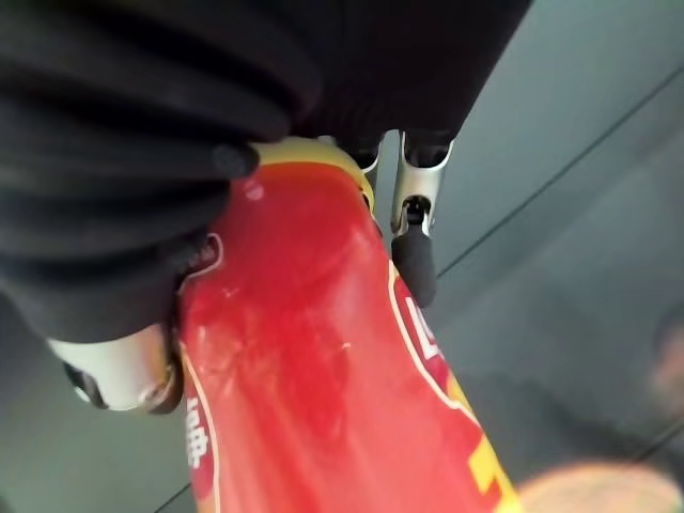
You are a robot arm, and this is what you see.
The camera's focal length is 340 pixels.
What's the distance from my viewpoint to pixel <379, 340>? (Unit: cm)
Roughly 8.3cm

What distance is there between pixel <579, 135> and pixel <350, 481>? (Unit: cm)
Roughly 35.4cm

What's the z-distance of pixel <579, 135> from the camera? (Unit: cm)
Roughly 29.5cm

